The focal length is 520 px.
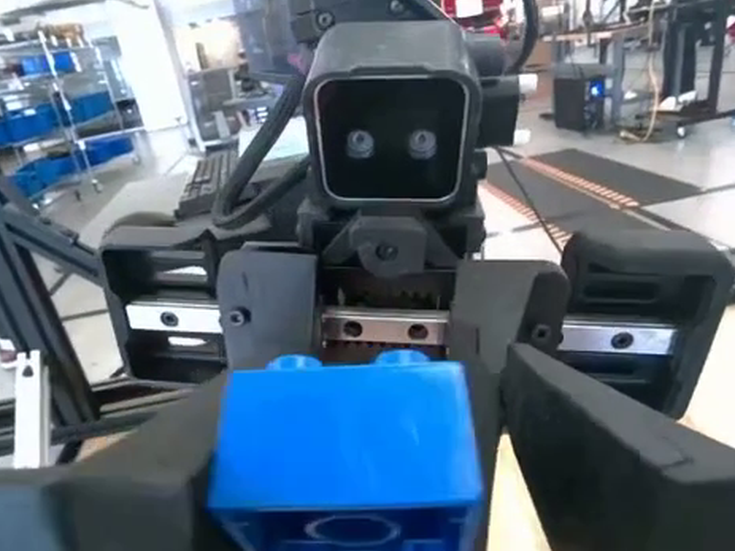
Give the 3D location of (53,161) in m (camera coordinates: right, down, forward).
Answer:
(-2.794, -1.017, 4.414)

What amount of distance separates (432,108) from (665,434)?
9.8cm

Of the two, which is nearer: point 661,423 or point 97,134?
point 661,423

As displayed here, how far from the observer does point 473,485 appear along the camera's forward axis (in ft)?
0.200

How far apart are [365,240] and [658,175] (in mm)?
3757

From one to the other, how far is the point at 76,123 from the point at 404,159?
16.928 feet

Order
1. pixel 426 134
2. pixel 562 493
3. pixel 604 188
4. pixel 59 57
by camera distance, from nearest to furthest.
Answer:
pixel 562 493 < pixel 426 134 < pixel 604 188 < pixel 59 57

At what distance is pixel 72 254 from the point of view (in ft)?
1.390

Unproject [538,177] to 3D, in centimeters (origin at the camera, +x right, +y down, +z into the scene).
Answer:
(121.2, -69.8, 371.8)

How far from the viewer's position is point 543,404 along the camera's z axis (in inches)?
3.56

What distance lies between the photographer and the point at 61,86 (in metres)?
4.292

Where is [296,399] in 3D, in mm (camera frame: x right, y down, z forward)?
(-10, 16, 68)

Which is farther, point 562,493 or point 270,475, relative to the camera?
point 562,493

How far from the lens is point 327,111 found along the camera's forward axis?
0.137 metres

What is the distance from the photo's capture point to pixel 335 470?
6.1 cm

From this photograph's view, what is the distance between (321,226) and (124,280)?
0.070 meters

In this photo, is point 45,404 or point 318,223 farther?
point 45,404

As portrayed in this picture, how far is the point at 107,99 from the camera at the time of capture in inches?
174.69

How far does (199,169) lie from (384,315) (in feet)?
3.581

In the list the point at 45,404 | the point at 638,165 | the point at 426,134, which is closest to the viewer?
the point at 426,134

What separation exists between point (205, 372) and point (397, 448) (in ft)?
0.427

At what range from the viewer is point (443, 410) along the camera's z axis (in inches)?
2.65

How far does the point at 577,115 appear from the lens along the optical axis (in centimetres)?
454.4
